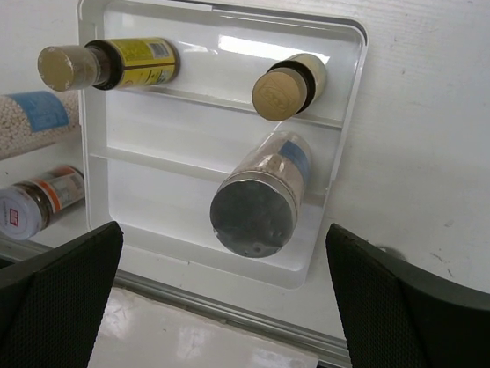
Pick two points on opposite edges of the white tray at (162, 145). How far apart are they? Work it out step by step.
Actual size ≈ 26.8 cm
Edge pixels: (195, 262), (225, 5)
Apparent size = sqrt((225 - 195)^2 + (262 - 5)^2) = 259 px
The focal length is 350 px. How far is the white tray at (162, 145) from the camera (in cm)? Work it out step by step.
Distance = focal length * actual size / apparent size = 350 * 26.8 / 259 = 36.2 cm
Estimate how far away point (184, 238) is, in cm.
43.2
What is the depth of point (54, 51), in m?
0.216
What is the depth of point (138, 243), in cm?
42.0
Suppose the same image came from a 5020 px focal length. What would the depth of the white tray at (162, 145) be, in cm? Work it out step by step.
Distance = focal length * actual size / apparent size = 5020 * 26.8 / 259 = 519.4 cm
